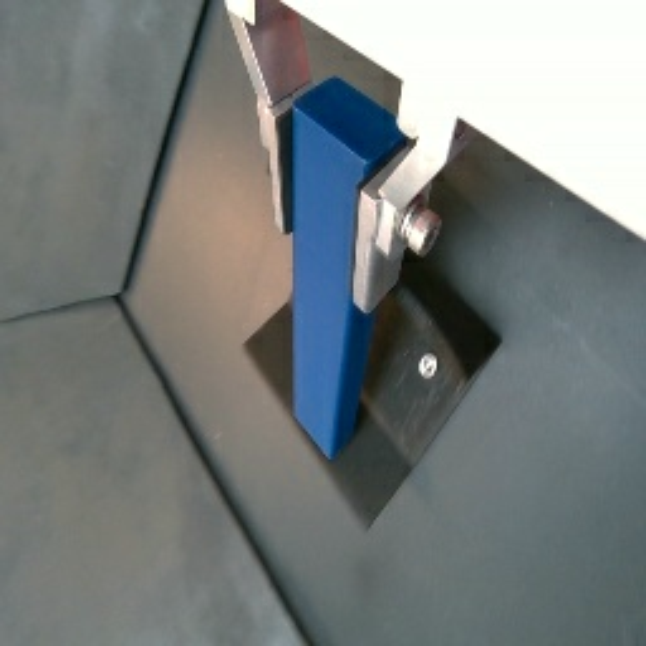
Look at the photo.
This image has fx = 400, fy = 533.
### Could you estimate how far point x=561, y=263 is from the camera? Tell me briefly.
0.192 m.

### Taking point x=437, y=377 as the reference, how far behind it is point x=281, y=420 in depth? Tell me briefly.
Estimated 0.079 m.

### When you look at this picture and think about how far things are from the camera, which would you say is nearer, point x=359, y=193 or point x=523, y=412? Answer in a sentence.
Point x=359, y=193 is in front.

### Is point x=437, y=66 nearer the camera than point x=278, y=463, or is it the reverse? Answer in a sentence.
Point x=437, y=66 is in front.

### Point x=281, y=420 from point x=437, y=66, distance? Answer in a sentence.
I get 0.254 m.

